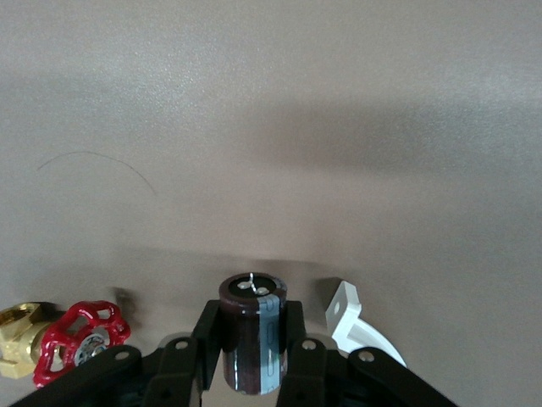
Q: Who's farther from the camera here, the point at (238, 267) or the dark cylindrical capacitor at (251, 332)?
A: point at (238, 267)
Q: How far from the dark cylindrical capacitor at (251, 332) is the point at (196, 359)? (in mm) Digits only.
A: 32
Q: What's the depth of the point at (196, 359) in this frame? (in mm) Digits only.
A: 111
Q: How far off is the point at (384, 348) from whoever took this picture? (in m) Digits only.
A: 0.179
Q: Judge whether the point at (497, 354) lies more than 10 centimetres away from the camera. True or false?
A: true
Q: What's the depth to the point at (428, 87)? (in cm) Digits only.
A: 15.1
